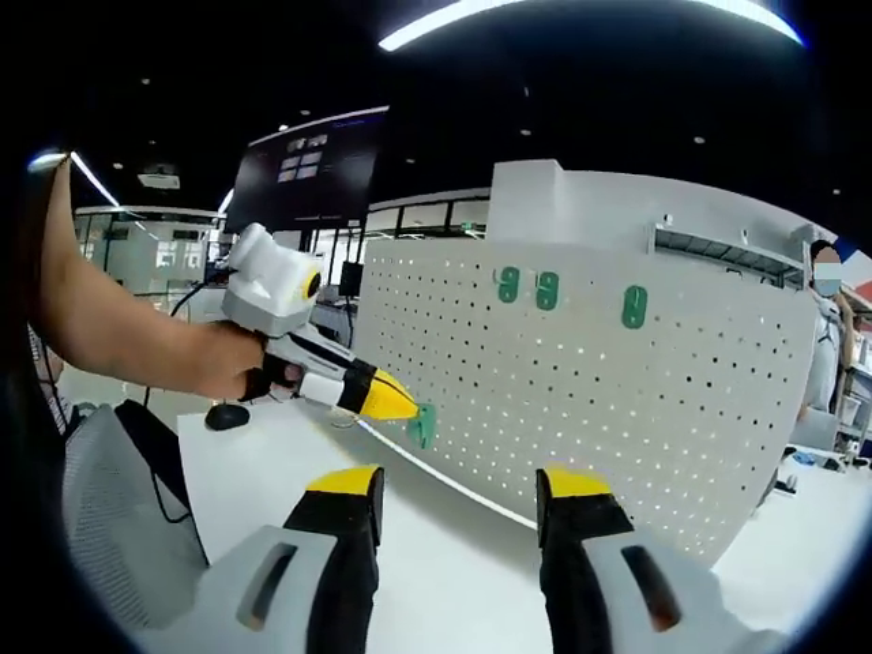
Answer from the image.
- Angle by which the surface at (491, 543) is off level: 0°
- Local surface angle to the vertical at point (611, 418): 0°
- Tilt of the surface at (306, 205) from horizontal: 89°
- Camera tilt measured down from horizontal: 8°
